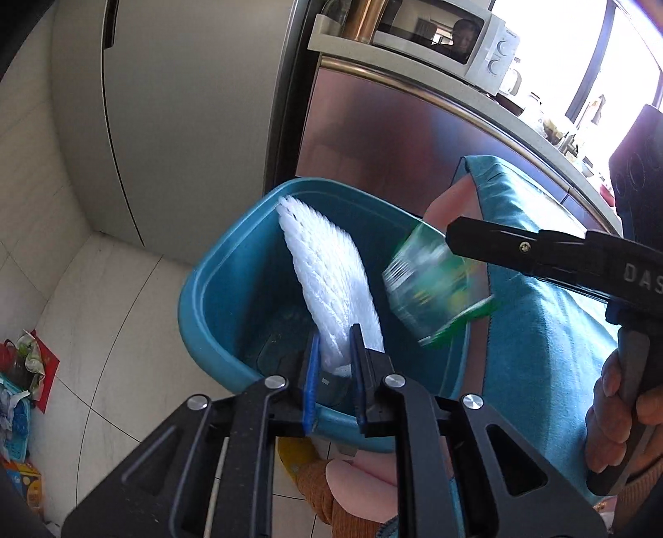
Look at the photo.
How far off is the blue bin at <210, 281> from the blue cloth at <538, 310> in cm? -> roughly 22.3 cm
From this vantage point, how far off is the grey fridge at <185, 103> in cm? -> The camera is 38.6 cm from the grey fridge at <185, 103>.
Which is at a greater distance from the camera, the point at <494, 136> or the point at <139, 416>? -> The point at <139, 416> is the farther one.
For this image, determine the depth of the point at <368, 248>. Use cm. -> Approximately 26.5 cm.
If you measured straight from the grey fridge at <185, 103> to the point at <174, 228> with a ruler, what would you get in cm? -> It comes to 42.8 cm.
